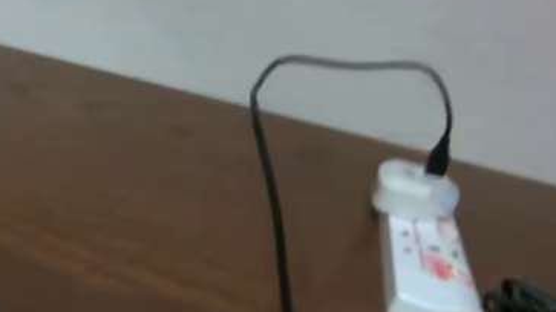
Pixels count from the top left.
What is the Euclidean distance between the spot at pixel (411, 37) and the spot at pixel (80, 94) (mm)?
Roughly 384 mm.
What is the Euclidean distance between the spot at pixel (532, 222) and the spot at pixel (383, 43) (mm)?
Roughly 248 mm.
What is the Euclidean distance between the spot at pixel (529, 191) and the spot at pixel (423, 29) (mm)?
Roughly 227 mm.
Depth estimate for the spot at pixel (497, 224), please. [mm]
523 mm or so.
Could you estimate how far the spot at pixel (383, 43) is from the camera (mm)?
Estimated at 586 mm.
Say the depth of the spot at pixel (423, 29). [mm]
The camera is 575 mm from the spot at pixel (423, 29).
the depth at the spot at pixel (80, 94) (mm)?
The camera is 557 mm from the spot at pixel (80, 94).
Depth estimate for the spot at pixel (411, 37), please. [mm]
Depth: 580 mm.
